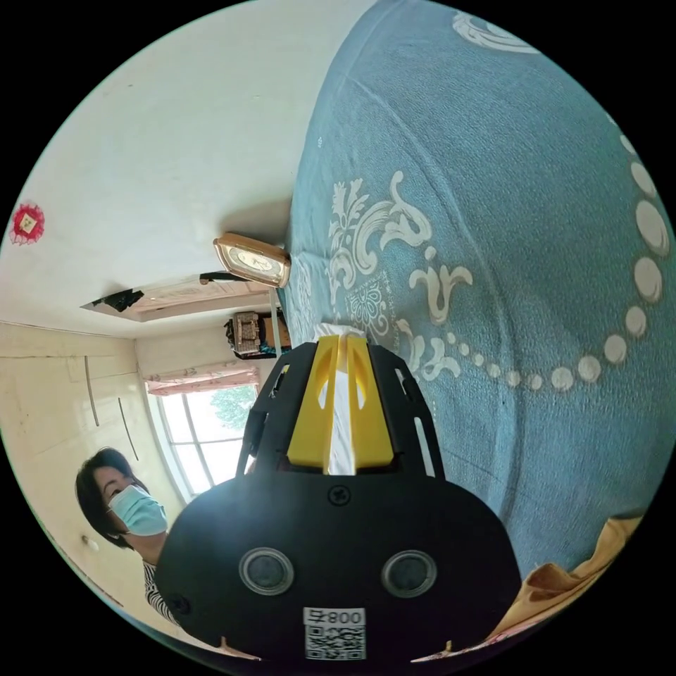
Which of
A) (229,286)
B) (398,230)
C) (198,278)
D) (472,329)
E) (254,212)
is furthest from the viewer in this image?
(229,286)

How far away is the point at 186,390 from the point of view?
3585mm

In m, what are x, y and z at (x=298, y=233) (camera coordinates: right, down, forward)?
(-0.172, -0.457, 0.727)

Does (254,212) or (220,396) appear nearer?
(254,212)

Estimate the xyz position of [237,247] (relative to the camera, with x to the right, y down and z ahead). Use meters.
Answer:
(-0.577, -0.544, 0.941)

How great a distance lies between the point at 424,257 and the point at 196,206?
1.04 metres

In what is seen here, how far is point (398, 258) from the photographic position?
212 millimetres

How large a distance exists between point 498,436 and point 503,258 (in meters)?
0.13

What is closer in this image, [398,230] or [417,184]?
[417,184]

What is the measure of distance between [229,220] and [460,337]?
3.826ft

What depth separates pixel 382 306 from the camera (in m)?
0.27

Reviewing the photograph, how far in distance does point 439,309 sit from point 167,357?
201.56 inches

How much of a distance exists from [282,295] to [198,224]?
2.857 ft

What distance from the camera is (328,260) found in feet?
1.43

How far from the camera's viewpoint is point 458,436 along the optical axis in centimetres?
15.4

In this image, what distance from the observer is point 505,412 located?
0.358ft

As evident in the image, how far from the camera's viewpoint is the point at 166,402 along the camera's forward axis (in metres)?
3.62

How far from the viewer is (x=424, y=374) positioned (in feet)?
0.66

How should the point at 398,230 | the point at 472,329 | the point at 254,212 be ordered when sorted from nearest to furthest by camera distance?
the point at 472,329 < the point at 398,230 < the point at 254,212

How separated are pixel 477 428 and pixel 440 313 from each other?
10.8 centimetres

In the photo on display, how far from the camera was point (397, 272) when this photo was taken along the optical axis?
0.727 feet

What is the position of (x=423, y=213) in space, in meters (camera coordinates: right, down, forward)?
(0.080, -0.127, 0.157)
